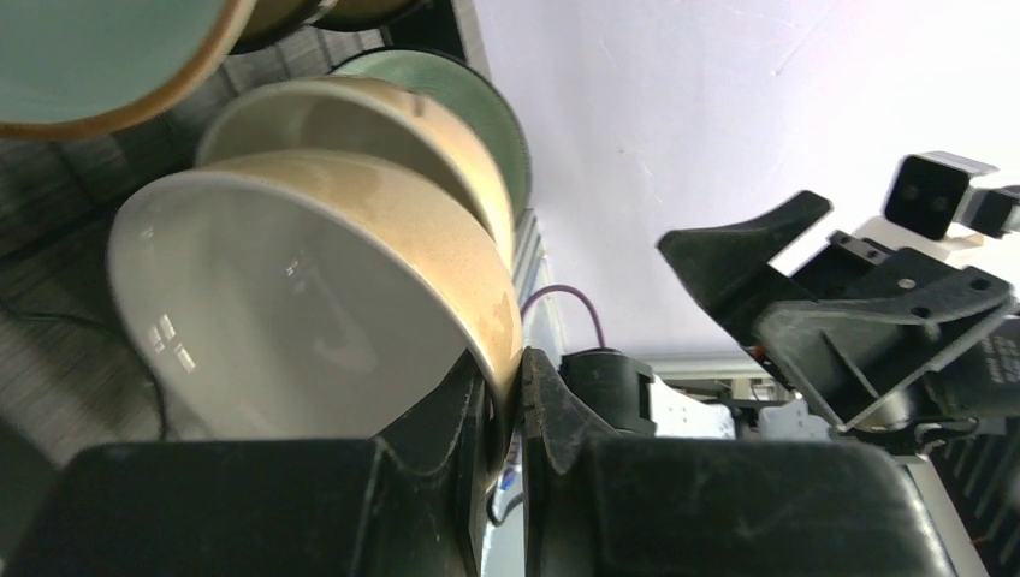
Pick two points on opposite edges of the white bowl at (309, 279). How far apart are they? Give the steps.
Real size ~ 10.5 cm
Opposite edges: (112, 291), (514, 298)
Size in the image = sqrt((514 - 112)**2 + (298 - 291)**2) = 402 px
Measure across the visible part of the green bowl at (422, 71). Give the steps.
Real size ~ 8.3 cm
Opposite edges: (376, 49), (529, 171)
Size in the image = sqrt((529 - 376)**2 + (171 - 49)**2) = 196 px
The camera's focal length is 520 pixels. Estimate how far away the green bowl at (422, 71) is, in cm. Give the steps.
Distance = focal length * real size / size in the image = 520 * 8.3 / 196 = 22.0 cm
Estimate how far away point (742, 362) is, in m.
0.809
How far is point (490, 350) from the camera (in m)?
0.111
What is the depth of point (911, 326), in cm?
23.8
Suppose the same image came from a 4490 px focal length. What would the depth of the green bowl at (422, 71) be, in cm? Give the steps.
Distance = focal length * real size / size in the image = 4490 * 8.3 / 196 = 190.1 cm
